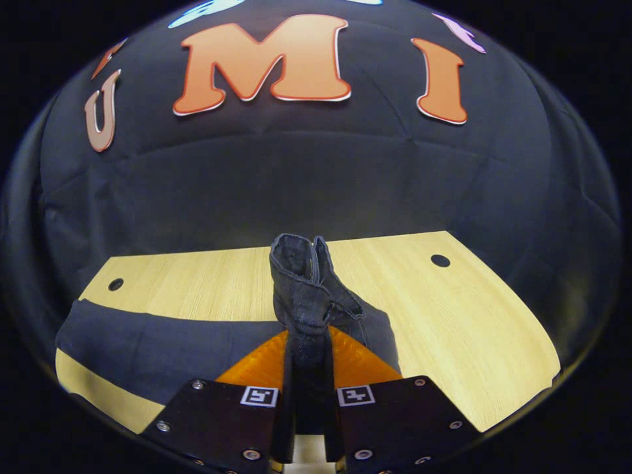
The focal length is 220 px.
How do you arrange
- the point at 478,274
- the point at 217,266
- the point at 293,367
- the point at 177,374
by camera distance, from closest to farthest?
the point at 293,367 < the point at 177,374 < the point at 478,274 < the point at 217,266

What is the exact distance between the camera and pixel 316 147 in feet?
1.293

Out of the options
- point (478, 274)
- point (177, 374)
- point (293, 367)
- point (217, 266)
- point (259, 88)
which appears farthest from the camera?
point (217, 266)

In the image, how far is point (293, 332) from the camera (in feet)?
0.395

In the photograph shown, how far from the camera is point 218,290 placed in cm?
39.8

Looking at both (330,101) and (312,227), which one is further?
(312,227)

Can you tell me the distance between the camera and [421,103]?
1.091 feet

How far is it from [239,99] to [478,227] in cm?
75.1

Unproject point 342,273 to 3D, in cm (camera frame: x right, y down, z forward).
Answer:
(5.1, 8.0, 40.5)

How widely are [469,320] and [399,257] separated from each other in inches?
8.91

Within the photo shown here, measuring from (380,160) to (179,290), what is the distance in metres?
0.552

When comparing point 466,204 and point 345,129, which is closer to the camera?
point 345,129

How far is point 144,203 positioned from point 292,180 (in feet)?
1.316

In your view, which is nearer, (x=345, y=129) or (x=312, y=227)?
(x=345, y=129)

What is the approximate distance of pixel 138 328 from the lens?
0.257 meters

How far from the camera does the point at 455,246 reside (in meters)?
0.468

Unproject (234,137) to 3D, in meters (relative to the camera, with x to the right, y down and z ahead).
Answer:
(-0.161, -0.229, 0.363)

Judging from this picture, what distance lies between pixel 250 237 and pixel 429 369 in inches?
19.35

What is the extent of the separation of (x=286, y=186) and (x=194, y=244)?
1.019 feet

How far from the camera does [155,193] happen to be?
1.331 feet

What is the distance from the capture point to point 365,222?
0.511 meters

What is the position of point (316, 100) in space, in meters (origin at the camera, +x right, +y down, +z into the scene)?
(0.006, -0.300, 0.331)

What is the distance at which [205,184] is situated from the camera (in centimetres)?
41.4
